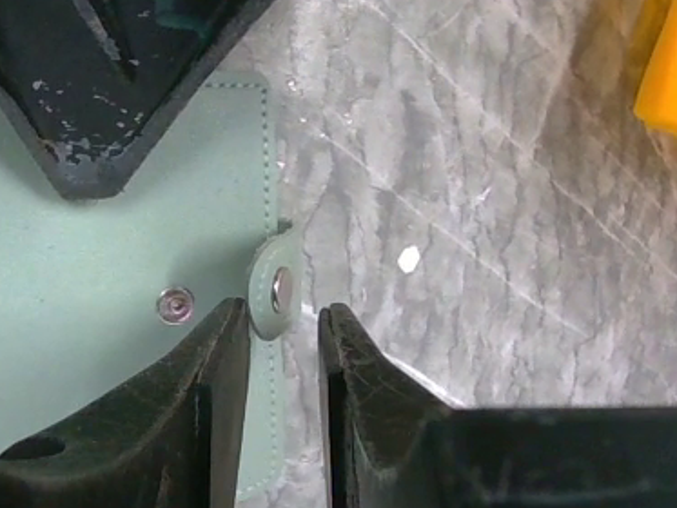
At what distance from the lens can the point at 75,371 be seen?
0.15 m

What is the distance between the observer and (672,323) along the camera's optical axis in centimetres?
26.0

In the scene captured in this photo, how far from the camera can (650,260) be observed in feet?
0.82

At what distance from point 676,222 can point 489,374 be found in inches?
3.48

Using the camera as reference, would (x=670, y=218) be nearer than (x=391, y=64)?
No

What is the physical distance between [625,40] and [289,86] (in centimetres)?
11.5

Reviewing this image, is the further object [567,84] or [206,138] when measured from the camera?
[567,84]

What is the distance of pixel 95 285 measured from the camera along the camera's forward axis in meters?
0.15

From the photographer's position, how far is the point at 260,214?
0.553ft

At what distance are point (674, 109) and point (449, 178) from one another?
0.06 m

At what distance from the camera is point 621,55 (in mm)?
226

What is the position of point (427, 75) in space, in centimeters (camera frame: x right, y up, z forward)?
(2.4, 5.0, 19.7)

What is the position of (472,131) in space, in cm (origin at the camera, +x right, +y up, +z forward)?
(3.9, 3.6, 20.7)

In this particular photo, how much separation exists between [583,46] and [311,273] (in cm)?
11.0

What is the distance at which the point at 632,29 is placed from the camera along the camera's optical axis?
22.6 centimetres

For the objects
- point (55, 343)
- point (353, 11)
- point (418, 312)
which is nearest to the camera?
point (55, 343)

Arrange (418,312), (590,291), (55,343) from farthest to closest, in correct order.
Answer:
(590,291)
(418,312)
(55,343)

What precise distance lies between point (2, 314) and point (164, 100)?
0.214 feet

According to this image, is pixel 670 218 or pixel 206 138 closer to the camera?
pixel 206 138

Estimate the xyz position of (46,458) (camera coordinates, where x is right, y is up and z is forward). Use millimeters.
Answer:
(-29, -20, 69)

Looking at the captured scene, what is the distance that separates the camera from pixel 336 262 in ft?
0.64

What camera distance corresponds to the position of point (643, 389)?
0.854 feet

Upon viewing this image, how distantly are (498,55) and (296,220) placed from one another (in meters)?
0.08
